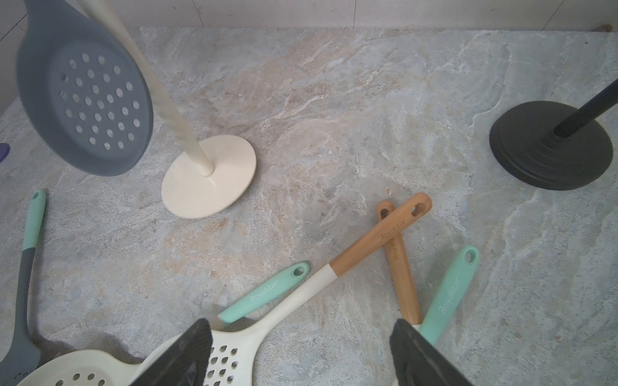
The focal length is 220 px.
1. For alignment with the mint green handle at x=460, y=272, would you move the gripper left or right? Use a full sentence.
The mint green handle at x=460, y=272 is positioned to the gripper's right.
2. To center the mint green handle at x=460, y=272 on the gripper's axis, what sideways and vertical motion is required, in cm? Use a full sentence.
The sideways and vertical offset from the gripper's axis to the mint green handle at x=460, y=272 is 15.8 cm right and 6.4 cm down.
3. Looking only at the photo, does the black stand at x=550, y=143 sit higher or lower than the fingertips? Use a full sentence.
In the photo, the black stand at x=550, y=143 appears higher than the fingertips.
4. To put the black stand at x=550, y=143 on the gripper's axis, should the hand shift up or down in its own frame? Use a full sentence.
In gripper coordinates, the vertical direction toward the black stand at x=550, y=143 is up.
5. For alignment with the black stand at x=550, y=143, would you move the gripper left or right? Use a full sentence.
The black stand at x=550, y=143 is positioned to the gripper's right.
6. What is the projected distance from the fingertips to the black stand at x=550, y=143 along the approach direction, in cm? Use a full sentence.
Projected onto the approach axis, the distance from the fingertips to the black stand at x=550, y=143 comes to 19.7 cm.
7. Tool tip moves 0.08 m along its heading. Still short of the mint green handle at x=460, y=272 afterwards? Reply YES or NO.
YES
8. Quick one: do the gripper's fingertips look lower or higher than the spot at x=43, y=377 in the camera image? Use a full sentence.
The gripper's fingertips are higher in the camera image.
